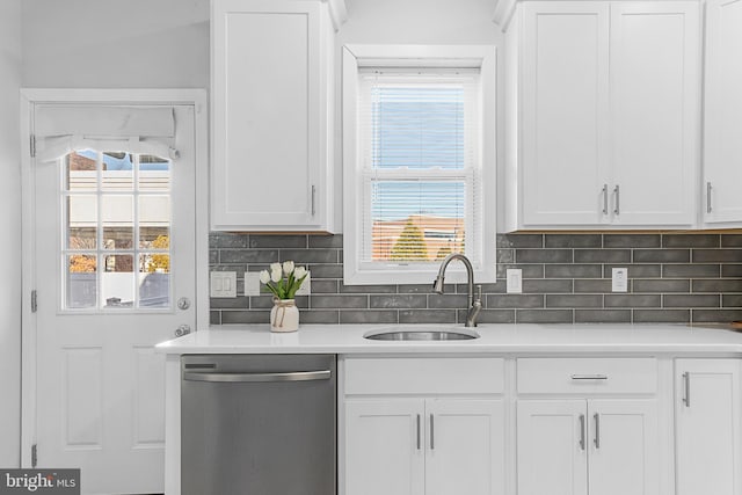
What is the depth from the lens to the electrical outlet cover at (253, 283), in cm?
254.3
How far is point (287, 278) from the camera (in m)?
2.252
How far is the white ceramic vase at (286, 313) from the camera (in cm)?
226.0
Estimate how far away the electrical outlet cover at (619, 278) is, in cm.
253.7
